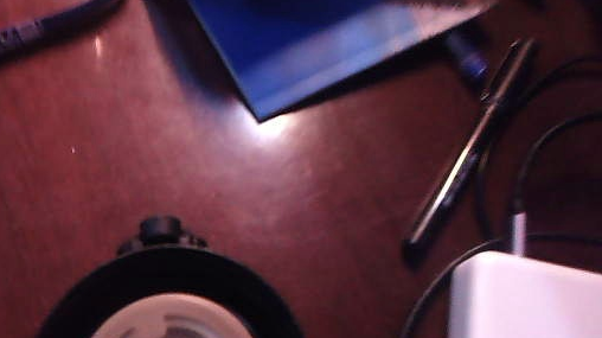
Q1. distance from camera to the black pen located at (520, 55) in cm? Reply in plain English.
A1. About 28.5 cm from the camera.

